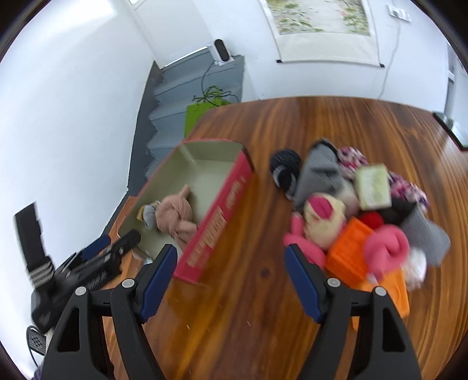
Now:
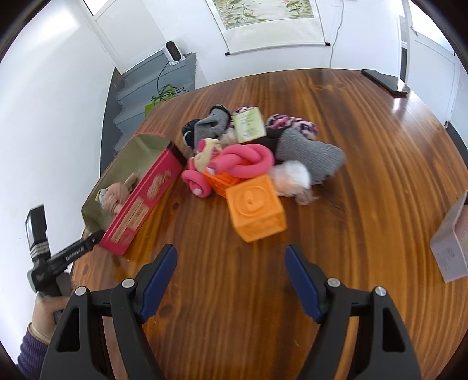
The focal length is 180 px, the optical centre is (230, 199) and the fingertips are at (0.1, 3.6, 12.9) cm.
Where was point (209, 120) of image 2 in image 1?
[327, 168]
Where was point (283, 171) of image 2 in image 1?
[410, 261]
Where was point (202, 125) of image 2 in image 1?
[317, 172]
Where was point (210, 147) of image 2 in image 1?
[338, 215]
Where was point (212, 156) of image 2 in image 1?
[340, 229]
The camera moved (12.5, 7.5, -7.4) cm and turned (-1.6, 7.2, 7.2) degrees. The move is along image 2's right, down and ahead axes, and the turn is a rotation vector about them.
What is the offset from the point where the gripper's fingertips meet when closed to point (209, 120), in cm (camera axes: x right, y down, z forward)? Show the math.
Match in image 1: (327, 168)
Lens distortion: too large to triangulate
Estimated depth ~ 28.3 cm
Right of the camera ~ -3.5 cm
Down from the camera ~ -13.3 cm
Offset = (right, down, depth) - fingertips = (-3.5, -13.3, 28.3) - (0.1, 3.6, 12.9) = (-3.6, -16.9, 15.4) cm
Between the fingers? no
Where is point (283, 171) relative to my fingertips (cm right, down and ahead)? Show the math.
Match in image 1: (410, 261)
Lens distortion: too large to triangulate
Estimated depth ~ 21.2 cm
Right of the camera ~ 6.5 cm
Down from the camera ~ -3.4 cm
Offset = (right, down, depth) - fingertips = (6.5, -3.4, 21.2) - (0.1, 3.6, 12.9) = (6.4, -7.0, 8.3) cm
Between the fingers? no
